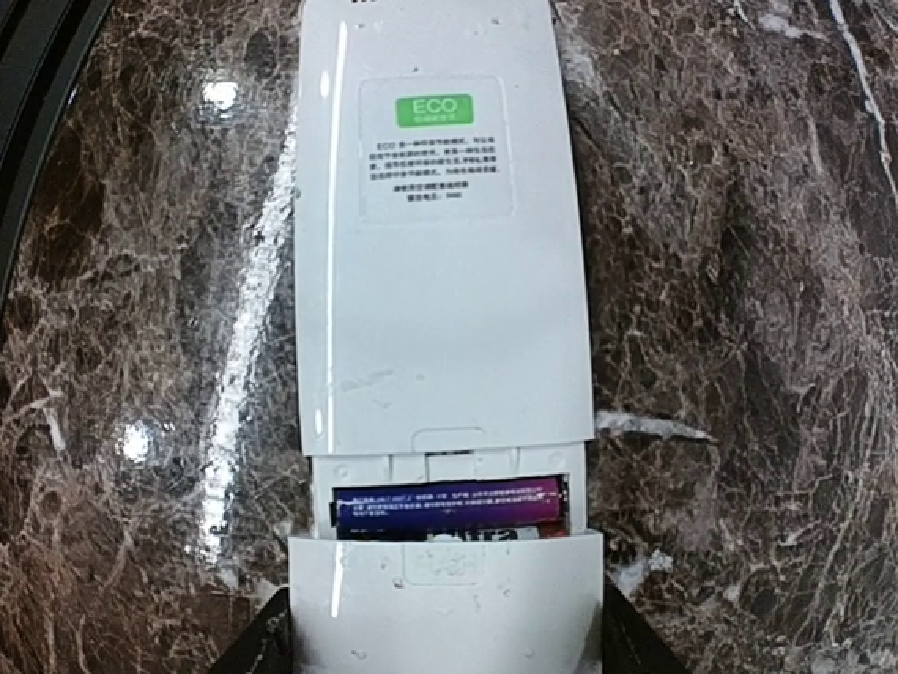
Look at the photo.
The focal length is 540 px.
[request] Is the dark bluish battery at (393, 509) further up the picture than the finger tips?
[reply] yes
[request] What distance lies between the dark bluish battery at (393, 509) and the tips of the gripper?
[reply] 2.3 cm
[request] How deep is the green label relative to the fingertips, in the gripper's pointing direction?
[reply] 4.5 cm
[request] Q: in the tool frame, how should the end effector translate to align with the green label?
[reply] left: 0.5 cm, then up: 8.5 cm
